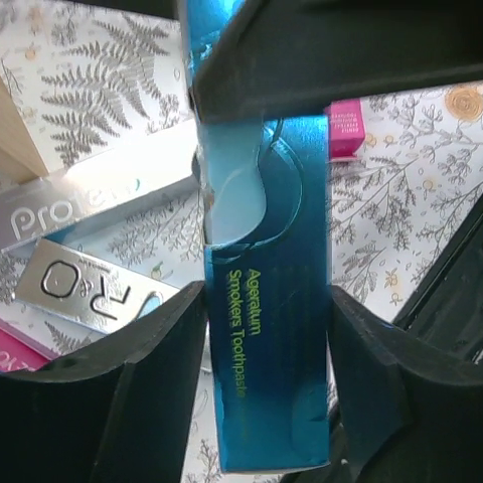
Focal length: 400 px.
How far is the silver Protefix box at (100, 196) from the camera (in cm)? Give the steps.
Actual size: about 5.2 cm
Edge pixels: (86, 160), (111, 224)
Size in pixels = sqrt((111 - 86)^2 + (224 - 160)^2) = 69 px
Depth = focal length * actual size / size in pixels = 400 * 5.2 / 69 = 30.1 cm
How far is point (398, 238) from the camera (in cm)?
34.7
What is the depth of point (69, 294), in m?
0.276
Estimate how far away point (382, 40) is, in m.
0.094
